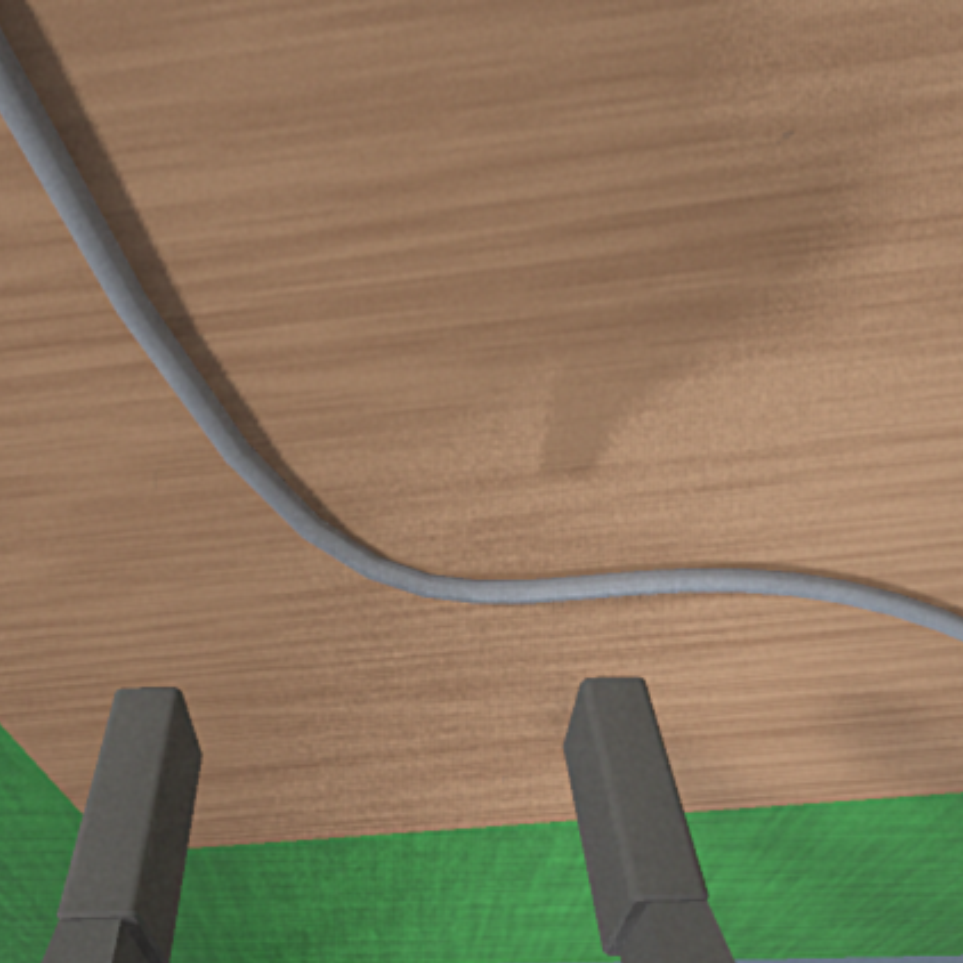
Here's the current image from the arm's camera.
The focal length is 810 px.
Question: left or right to line up w/ pixel [708, 42]?
Answer: right

Question: How far is pixel [715, 65] laterally from where the fingertips are, in millimeters? No need to be exact. Number only. Positive means right.
Answer: 46

Question: Quick check: fingertips to pixel [708, 42], along the approach axis, how far, in millimeters? No need to be exact. Number only.
Answer: 49

Question: Along the gripper's forward direction, how far do the fingertips have left to pixel [715, 65], in millimeters? No need to be exact. Number only.
Answer: 49

